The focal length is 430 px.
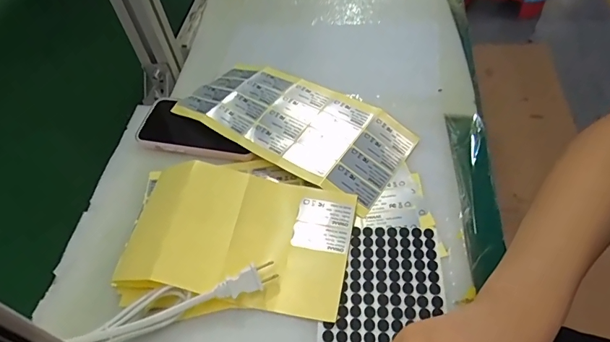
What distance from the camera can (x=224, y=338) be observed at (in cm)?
36.6

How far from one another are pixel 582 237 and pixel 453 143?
17.1 centimetres

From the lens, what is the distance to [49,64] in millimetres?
623

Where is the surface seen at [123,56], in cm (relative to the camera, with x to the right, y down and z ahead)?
(-26.1, -16.5, 61.5)

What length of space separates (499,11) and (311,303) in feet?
5.057

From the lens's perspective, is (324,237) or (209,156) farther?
(209,156)

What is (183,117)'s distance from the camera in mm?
511

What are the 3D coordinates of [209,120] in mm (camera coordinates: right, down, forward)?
(-111, -58, 494)

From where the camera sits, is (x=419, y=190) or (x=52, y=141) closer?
(x=419, y=190)

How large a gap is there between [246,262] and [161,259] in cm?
7.4

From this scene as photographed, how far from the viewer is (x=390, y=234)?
409 millimetres

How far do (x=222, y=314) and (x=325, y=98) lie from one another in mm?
265

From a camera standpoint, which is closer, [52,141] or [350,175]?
[350,175]

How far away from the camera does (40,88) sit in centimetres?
63.0

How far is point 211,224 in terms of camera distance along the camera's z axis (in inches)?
15.63

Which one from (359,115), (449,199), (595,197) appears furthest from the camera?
(359,115)

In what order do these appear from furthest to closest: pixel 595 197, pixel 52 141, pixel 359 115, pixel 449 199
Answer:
1. pixel 52 141
2. pixel 359 115
3. pixel 449 199
4. pixel 595 197

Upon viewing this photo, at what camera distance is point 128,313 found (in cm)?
35.5

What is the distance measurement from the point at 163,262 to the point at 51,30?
434mm

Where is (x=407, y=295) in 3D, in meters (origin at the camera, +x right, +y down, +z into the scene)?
(0.089, 0.109, 0.373)

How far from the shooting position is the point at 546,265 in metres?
0.328

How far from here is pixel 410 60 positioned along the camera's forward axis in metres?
0.555

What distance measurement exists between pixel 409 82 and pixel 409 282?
0.271 metres
